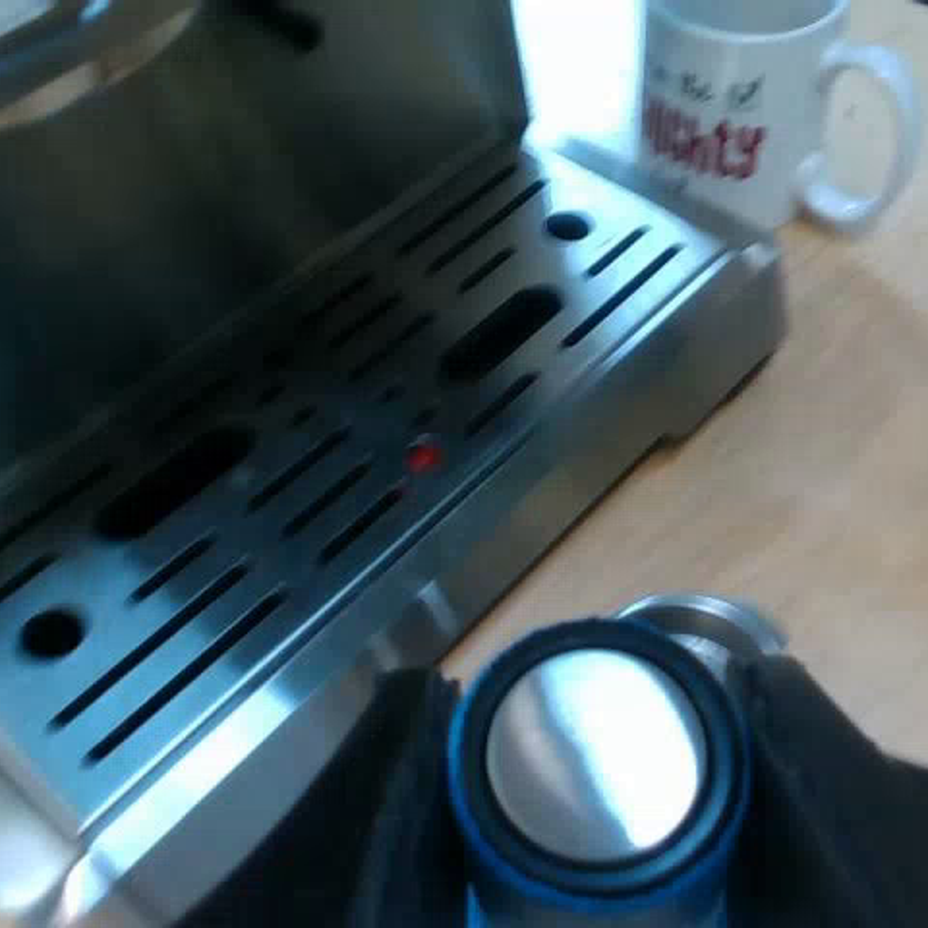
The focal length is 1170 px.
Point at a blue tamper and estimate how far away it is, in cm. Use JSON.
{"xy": [600, 758], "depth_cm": 9.4}
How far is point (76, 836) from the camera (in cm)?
29.2
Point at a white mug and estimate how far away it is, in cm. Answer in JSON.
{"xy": [764, 107], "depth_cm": 46.1}
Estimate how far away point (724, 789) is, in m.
0.094
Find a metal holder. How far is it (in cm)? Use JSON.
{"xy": [700, 619], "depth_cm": 32.3}
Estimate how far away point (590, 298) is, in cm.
41.0
